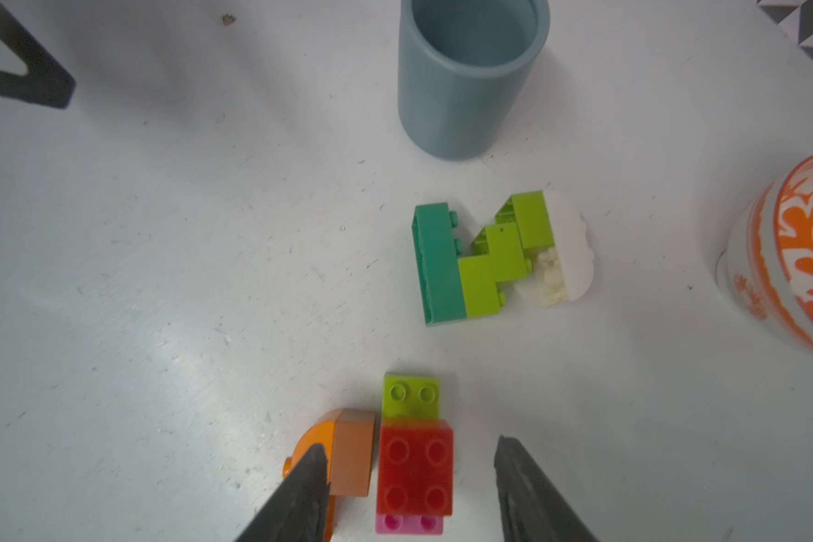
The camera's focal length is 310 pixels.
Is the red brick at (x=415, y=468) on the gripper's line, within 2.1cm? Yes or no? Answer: No.
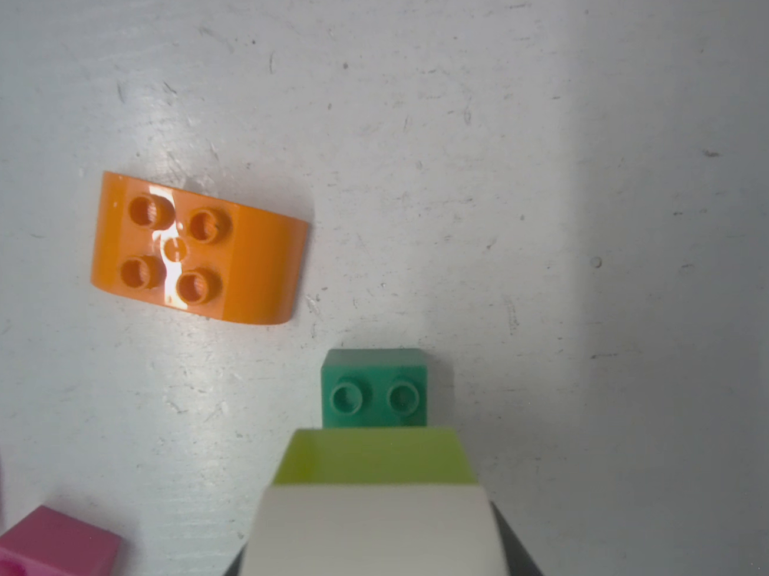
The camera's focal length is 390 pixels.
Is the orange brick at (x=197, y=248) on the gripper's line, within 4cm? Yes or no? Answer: No.
